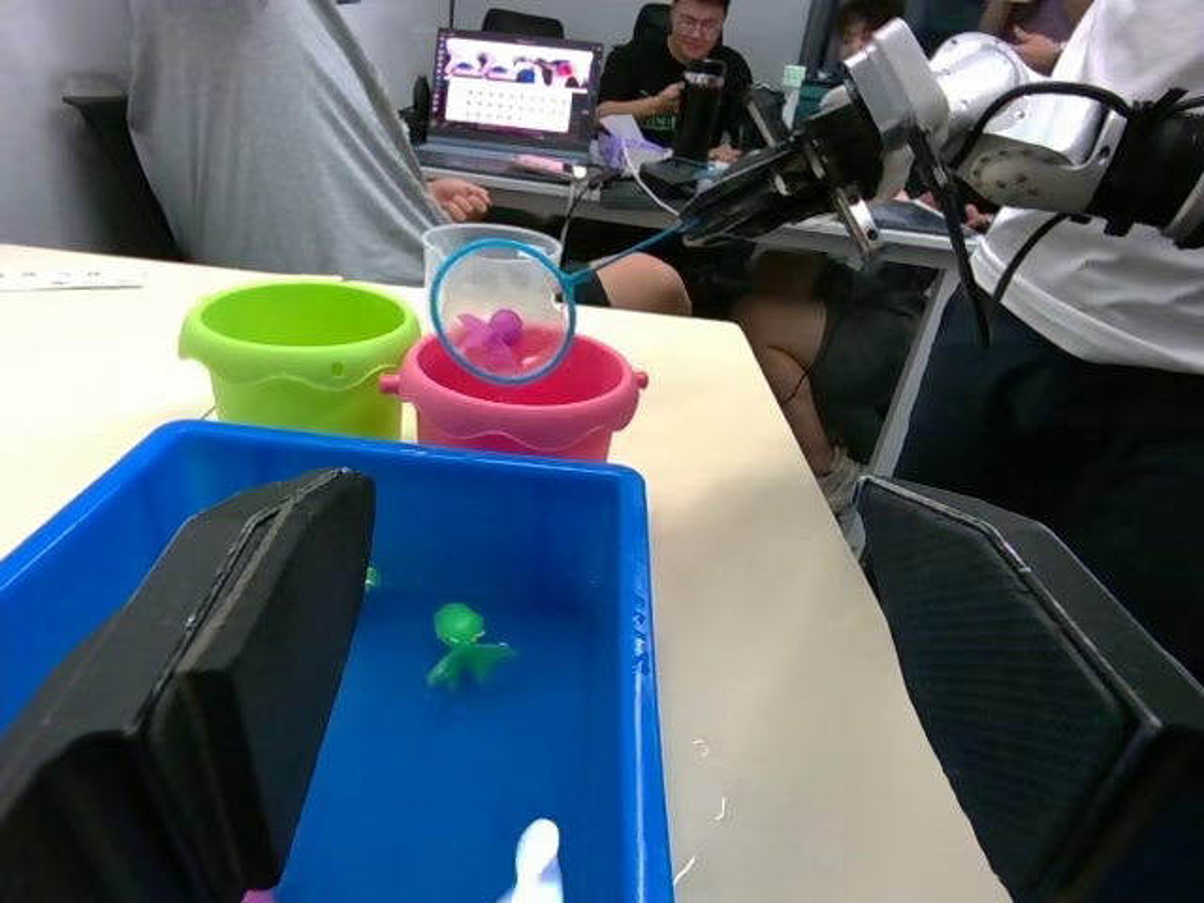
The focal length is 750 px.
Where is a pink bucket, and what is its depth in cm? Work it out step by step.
Location: (567, 414)
Edge pixels: (380, 378), (637, 403)
Span in pixels = sqrt((637 - 380)^2 + (403 - 378)^2) = 258 px
Real span ≈ 12.0 cm
Distance from the camera = focal length * real span / span in pixels = 750 * 12.0 / 258 = 34.9 cm
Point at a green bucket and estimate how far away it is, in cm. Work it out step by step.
Location: (294, 352)
Edge pixels: (179, 340), (398, 365)
Span in pixels = sqrt((398 - 179)^2 + (365 - 340)^2) = 220 px
Real span ≈ 10.5 cm
Distance from the camera = focal length * real span / span in pixels = 750 * 10.5 / 220 = 35.8 cm
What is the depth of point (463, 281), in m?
0.372
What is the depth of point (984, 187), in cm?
39.8
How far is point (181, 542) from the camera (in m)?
0.068
